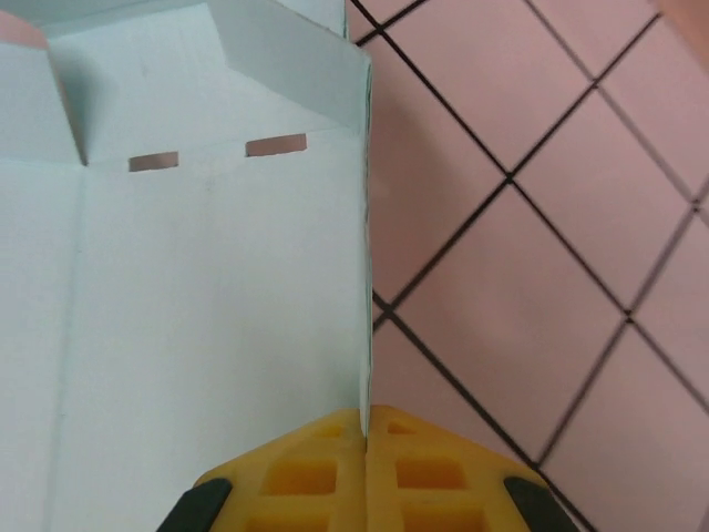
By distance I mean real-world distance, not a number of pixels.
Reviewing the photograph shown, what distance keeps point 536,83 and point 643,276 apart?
12.5 cm

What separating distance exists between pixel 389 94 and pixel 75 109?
0.134 meters

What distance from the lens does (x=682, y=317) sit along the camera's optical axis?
0.815 feet

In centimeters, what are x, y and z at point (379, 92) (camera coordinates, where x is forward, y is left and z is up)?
(21.0, -1.2, 8.6)

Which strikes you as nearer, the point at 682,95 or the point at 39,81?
the point at 39,81

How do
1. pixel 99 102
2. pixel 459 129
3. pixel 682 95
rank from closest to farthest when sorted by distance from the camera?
pixel 99 102, pixel 459 129, pixel 682 95

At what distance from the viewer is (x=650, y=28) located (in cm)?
29.3

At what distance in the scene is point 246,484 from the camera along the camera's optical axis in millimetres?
63

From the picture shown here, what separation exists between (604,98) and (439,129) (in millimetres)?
124

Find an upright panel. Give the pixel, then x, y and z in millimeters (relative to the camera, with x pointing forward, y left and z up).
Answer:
(201, 288), at (157, 55, -6)

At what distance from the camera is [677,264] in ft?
0.839

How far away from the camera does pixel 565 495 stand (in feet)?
0.656

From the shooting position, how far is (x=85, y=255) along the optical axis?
0.154 m

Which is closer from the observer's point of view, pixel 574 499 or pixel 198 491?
pixel 198 491

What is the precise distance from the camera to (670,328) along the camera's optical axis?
0.244 meters

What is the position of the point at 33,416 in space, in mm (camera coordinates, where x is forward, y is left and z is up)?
(144, 107, -48)

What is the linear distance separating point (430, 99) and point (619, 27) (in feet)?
0.540

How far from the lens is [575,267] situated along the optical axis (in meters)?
0.229
